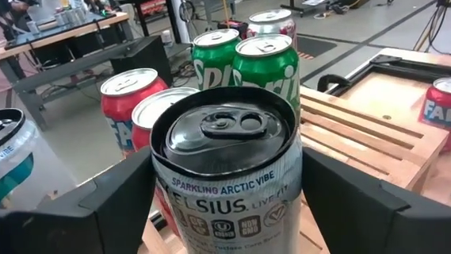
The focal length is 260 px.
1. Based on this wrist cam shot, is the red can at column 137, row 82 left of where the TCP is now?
yes
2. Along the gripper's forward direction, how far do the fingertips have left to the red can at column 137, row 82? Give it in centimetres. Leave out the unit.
11.9
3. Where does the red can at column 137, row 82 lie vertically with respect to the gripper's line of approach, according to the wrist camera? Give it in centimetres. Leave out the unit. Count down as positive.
-0.5
